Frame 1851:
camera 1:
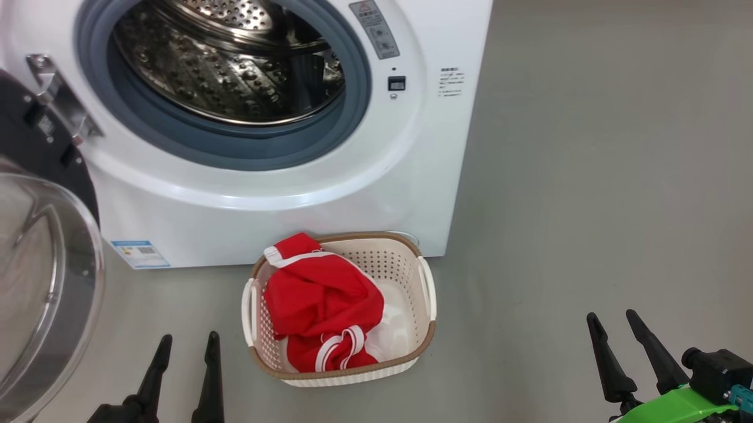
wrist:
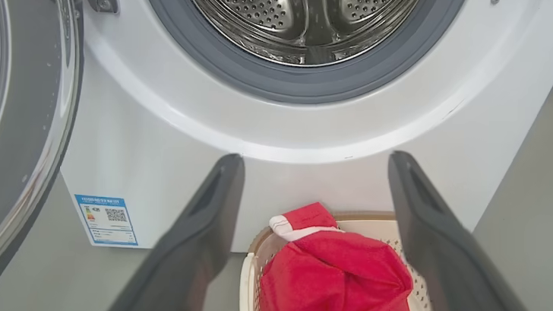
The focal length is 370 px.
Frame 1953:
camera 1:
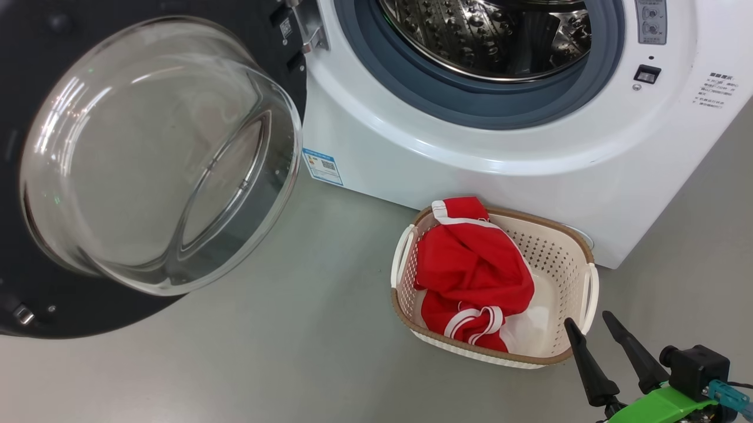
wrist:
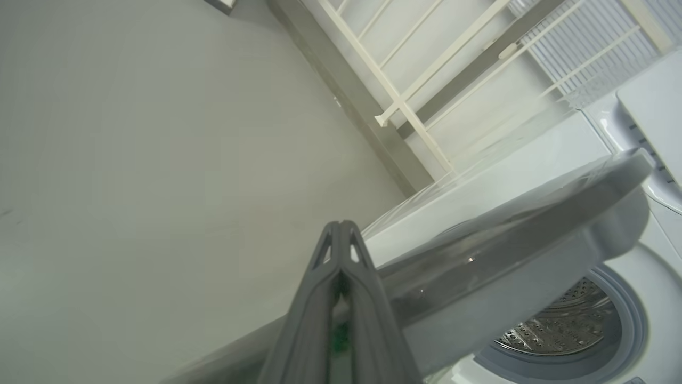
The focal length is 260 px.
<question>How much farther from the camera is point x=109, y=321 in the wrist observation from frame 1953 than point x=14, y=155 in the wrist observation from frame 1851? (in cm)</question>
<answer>15.0 centimetres.</answer>
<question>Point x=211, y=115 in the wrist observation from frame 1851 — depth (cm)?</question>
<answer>About 42.8 centimetres.</answer>
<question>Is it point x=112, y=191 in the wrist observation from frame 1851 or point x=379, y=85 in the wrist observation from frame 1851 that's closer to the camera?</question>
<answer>Point x=379, y=85 in the wrist observation from frame 1851.</answer>
